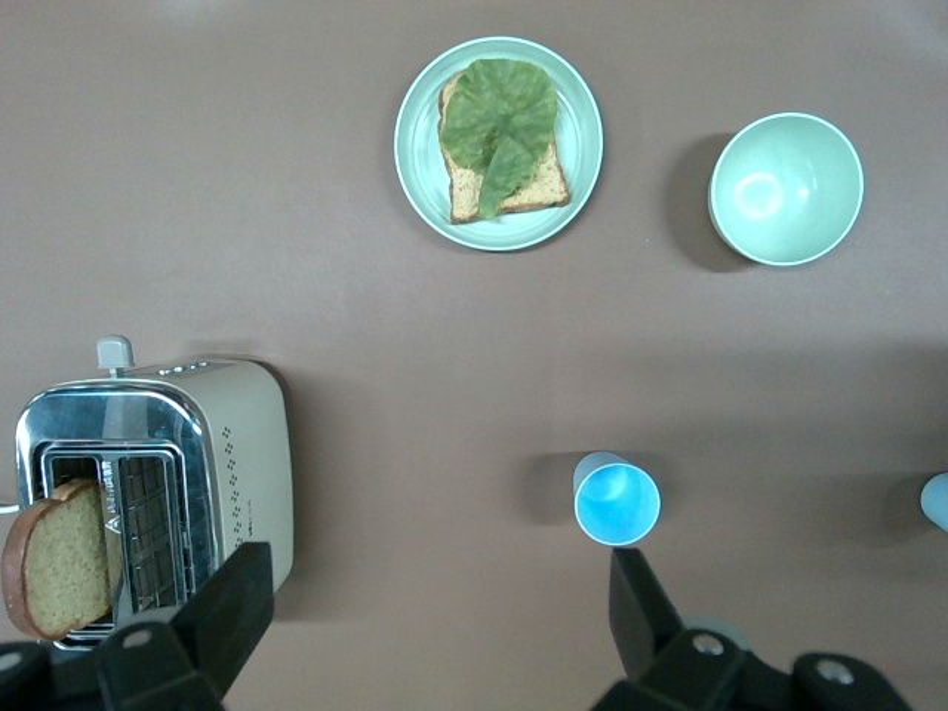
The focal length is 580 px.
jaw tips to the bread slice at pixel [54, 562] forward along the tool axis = 24.0 cm
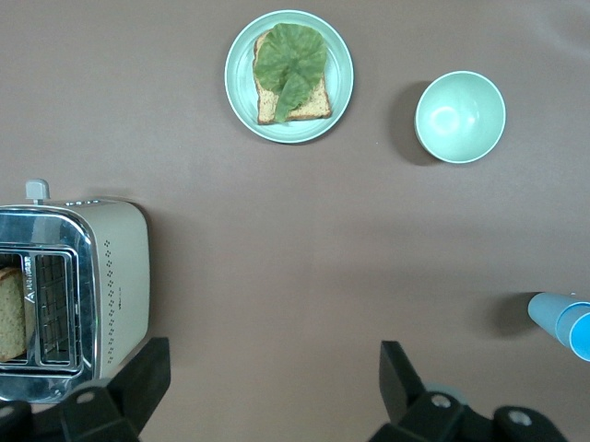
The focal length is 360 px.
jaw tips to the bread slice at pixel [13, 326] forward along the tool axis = 26.1 cm
